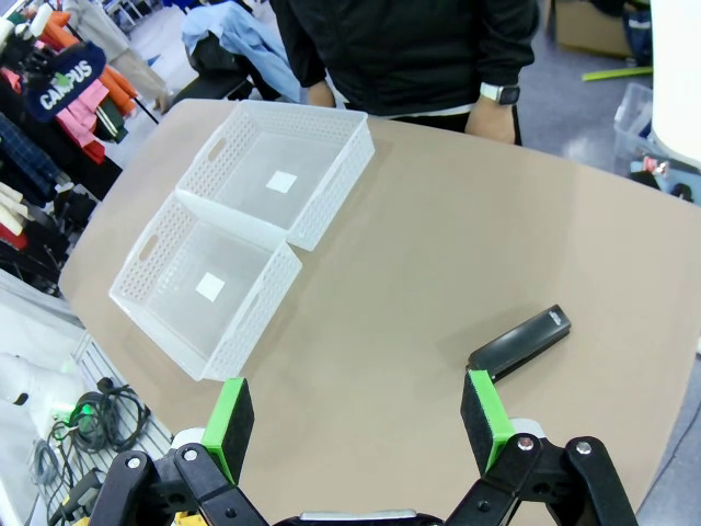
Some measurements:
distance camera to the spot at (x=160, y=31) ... 174 in
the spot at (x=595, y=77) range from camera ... 61 in
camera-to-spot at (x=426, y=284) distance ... 19 in
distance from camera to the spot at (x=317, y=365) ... 19 in
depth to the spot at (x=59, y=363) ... 65 in
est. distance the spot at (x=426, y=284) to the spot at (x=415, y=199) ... 5 in
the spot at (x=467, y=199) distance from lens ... 20 in
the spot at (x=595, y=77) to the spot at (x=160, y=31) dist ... 214 in
